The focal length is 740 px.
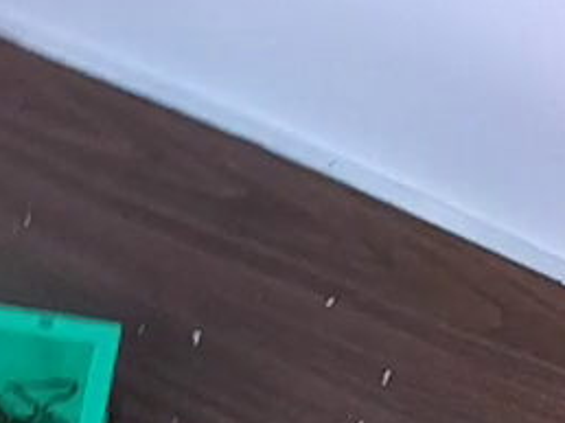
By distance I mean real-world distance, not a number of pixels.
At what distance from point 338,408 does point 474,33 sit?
238 millimetres

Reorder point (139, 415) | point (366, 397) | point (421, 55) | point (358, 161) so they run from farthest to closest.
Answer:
point (358, 161), point (421, 55), point (366, 397), point (139, 415)

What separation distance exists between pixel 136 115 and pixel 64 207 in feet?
0.328

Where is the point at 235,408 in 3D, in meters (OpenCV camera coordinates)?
(-0.026, 0.108, 0.399)

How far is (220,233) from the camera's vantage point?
0.477 metres

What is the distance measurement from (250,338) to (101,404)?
5.43 inches

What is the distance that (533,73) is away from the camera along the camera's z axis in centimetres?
43.6

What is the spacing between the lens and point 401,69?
47.7 centimetres

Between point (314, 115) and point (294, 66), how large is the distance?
0.041 metres

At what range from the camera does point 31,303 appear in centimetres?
42.2

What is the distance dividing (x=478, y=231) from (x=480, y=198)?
0.023 meters

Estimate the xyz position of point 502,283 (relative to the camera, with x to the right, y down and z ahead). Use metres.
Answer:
(0.149, 0.048, 0.486)

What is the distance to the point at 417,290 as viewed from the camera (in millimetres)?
471

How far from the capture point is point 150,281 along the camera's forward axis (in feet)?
1.461

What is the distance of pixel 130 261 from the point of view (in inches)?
17.81

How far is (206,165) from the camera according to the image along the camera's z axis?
515 mm

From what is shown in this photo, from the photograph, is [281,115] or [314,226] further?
[281,115]

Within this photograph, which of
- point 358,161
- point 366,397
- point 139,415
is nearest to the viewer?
point 139,415

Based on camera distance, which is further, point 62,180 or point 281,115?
point 281,115

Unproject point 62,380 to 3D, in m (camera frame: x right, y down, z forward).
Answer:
(-0.109, 0.082, 0.351)

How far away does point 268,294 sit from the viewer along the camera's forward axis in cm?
45.3

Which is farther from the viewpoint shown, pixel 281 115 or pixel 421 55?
pixel 281 115

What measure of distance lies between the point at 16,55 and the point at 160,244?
223mm
